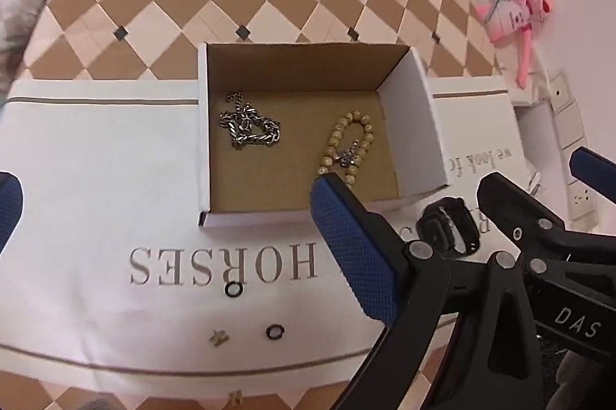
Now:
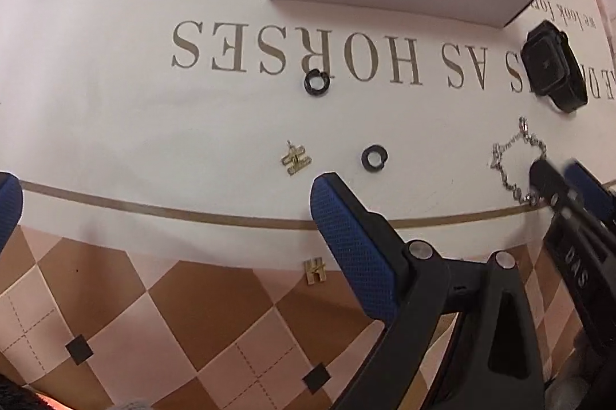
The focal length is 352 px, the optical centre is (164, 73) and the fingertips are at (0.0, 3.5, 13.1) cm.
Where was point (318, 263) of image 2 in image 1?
[239, 393]
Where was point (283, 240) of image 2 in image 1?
[214, 382]
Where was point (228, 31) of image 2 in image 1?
[169, 255]
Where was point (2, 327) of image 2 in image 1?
out of view
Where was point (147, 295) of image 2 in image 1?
out of view
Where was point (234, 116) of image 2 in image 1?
[176, 314]
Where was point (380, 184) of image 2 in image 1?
[279, 346]
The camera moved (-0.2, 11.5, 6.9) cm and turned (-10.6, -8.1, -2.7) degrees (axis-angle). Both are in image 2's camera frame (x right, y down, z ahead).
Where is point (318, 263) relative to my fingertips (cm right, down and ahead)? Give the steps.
Match in image 1: (239, 393)
Lens distortion: too large to triangulate
Depth ≈ 13.6 cm
Right of the camera ≈ 7.2 cm
Down from the camera ≈ 9.0 cm
From the fingertips = (right, down, depth) − fingertips = (7.2, 9.0, 13.6) − (0.0, 3.5, 13.1) = (7.2, 5.5, 0.5) cm
Between the fingers? no
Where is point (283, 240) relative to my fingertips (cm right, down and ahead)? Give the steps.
Match in image 1: (214, 382)
Lens distortion: too large to triangulate
Depth ≈ 14.4 cm
Right of the camera ≈ 5.6 cm
Down from the camera ≈ 7.8 cm
From the fingertips = (right, down, depth) − fingertips = (5.6, 7.8, 14.4) − (0.0, 3.5, 13.1) = (5.6, 4.3, 1.3) cm
Between the fingers? no
